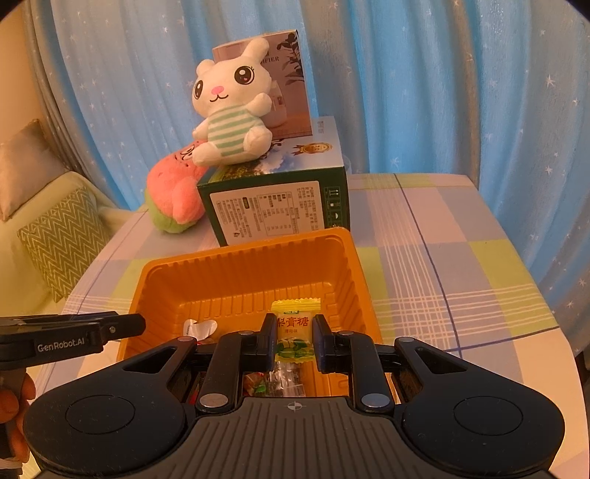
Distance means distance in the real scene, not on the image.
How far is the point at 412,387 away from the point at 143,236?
583 millimetres

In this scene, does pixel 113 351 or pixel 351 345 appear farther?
pixel 113 351

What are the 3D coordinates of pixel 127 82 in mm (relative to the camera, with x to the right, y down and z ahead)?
(-588, -606, 694)

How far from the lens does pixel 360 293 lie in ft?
0.845

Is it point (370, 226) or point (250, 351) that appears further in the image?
point (370, 226)

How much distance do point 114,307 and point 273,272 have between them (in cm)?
28.6

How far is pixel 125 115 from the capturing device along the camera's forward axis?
815mm

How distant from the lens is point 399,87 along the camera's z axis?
517 mm

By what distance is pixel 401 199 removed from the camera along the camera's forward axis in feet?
1.554

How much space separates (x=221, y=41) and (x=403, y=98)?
1.570ft

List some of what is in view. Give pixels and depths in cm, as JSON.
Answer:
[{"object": "yellow candy", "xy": [295, 331], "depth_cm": 13.3}, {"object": "orange tray", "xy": [354, 258], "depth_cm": 28.7}]

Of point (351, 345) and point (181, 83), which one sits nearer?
point (351, 345)

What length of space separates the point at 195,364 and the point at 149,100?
0.961m

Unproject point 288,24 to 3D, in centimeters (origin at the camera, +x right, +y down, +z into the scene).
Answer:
(-1.4, -53.1, 47.1)

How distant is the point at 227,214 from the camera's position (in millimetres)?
385

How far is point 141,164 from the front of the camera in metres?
0.992

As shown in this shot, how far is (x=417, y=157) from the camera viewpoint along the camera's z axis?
1.980 feet

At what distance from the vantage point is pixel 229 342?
0.289ft
